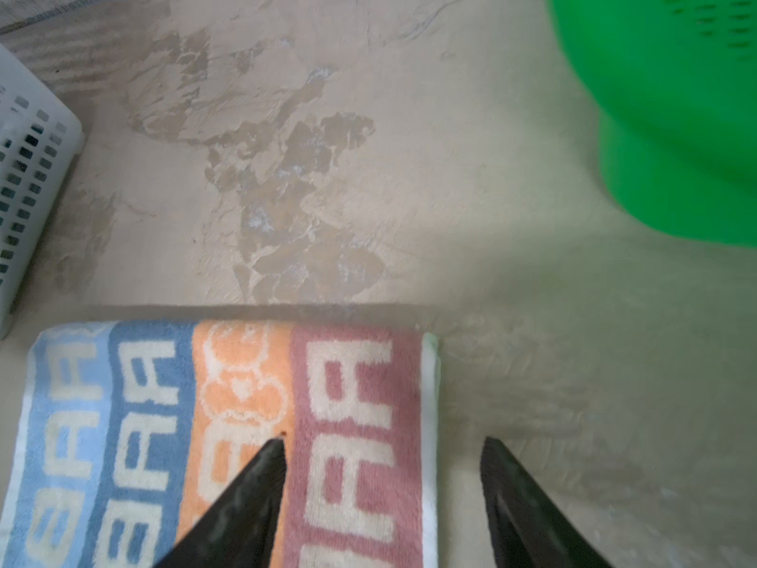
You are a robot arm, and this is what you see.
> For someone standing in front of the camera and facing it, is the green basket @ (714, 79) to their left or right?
left
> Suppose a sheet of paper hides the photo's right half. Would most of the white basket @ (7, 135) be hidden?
no
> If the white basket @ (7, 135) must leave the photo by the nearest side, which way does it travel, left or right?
left
